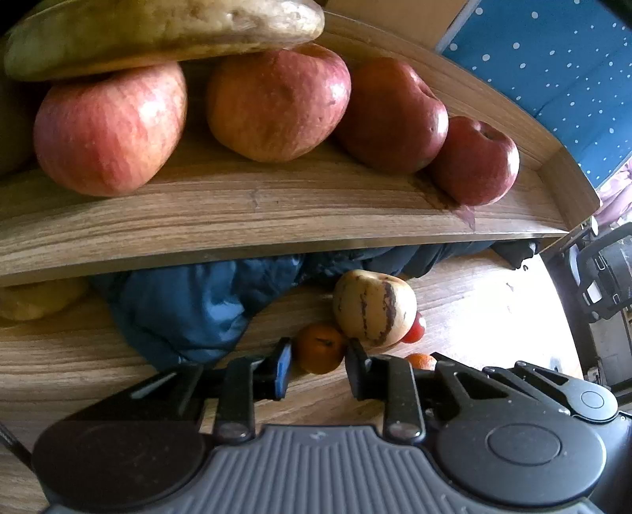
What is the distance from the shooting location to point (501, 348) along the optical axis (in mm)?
236

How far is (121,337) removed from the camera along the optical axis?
0.432 feet

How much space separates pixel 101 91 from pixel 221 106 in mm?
51

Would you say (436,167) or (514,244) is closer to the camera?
(436,167)

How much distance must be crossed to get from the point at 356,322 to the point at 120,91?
150 millimetres

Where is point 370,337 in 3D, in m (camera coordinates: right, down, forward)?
(0.028, 0.035, 0.157)

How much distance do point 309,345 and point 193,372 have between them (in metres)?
0.08

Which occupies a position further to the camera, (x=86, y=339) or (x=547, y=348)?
(x=547, y=348)

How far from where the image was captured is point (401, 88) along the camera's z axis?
12.1cm

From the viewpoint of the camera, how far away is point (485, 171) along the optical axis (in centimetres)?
15.0

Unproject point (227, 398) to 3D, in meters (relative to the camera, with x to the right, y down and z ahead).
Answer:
(-0.025, 0.034, 0.073)

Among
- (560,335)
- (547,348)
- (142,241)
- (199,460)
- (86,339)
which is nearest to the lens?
(199,460)

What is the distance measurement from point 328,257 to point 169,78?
0.376ft

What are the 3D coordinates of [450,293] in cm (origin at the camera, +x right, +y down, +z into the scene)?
(11.5, 1.7, 23.8)

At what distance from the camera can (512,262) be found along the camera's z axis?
0.980ft

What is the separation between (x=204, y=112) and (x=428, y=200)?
5.56 inches

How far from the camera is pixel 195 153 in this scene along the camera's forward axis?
119mm

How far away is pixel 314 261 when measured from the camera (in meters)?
0.15

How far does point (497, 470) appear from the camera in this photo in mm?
41

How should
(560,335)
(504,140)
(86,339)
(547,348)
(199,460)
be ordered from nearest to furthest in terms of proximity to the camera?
(199,460), (86,339), (504,140), (547,348), (560,335)

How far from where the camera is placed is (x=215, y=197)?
0.12 metres

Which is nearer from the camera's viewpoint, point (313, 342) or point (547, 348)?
point (313, 342)

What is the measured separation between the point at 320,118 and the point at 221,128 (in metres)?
0.04
